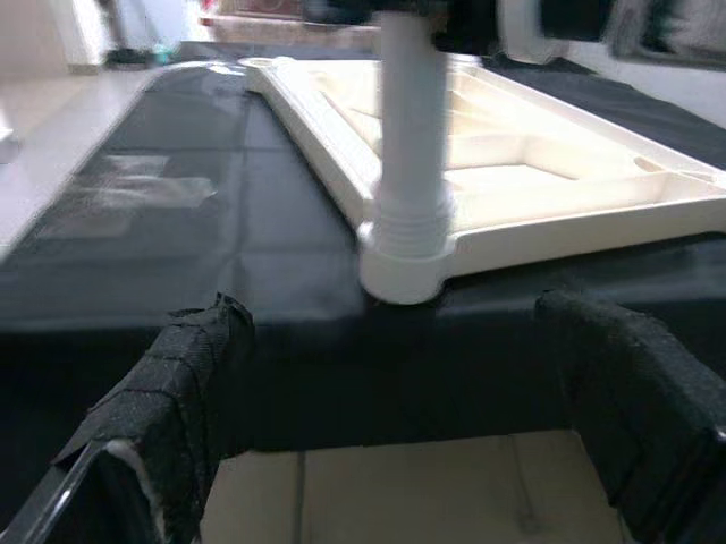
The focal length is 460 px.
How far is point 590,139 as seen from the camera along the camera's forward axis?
1.584 ft

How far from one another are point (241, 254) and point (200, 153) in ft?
0.617

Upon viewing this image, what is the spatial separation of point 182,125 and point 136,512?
0.518 m

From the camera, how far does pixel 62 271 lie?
0.281m

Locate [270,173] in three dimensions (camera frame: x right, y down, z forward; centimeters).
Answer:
(-8.6, -9.1, 42.0)

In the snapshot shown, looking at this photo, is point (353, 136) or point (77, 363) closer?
point (77, 363)

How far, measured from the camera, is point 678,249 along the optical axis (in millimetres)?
344

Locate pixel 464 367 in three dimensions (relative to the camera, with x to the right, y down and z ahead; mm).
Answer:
(59, 56, 275)

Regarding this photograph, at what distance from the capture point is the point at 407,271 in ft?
0.860

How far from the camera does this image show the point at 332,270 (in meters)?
0.302

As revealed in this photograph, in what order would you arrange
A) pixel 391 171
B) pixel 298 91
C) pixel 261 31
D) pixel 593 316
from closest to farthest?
pixel 593 316, pixel 391 171, pixel 298 91, pixel 261 31

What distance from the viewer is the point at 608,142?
1.544ft

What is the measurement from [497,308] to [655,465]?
0.214 metres

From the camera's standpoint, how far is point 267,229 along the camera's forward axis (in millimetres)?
340

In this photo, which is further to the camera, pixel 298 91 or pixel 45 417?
pixel 298 91

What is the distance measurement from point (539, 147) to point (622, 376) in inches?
17.88

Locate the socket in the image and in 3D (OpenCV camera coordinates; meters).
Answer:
(405, 263), at (0.022, -0.006, 0.259)

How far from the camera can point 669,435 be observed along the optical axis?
6.4 cm
